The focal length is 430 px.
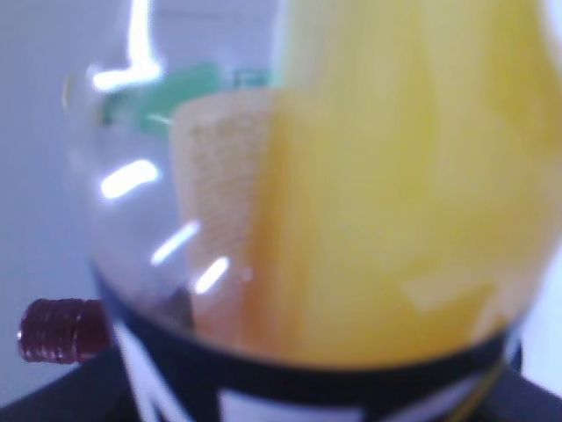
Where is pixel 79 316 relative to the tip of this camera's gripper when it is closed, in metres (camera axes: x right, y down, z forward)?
(-0.094, 0.020, 0.074)

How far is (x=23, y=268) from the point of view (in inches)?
10.98

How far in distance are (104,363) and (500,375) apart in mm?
69

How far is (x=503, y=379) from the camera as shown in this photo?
0.240 ft

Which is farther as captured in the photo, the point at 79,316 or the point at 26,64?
the point at 26,64

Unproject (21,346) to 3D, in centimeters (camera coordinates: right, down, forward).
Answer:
(-11.6, 6.6, 19.3)

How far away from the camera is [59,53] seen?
0.290 m

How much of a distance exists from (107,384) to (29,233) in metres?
0.249

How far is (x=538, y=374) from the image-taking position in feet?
0.637

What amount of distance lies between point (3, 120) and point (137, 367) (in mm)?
274

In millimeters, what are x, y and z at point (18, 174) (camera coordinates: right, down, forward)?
(-172, -16, 282)

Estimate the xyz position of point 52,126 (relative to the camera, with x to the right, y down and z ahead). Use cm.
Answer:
(-15.2, -4.8, 28.6)

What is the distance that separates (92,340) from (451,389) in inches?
6.48

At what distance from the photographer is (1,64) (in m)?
0.287

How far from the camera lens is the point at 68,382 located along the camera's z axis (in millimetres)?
72

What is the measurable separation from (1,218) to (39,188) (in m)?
0.031

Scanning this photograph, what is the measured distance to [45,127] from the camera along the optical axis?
285 millimetres

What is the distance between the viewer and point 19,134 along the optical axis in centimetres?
28.4

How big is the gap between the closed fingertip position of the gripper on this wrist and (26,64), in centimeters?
26.9

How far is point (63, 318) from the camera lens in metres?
0.193

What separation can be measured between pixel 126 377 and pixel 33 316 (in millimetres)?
148
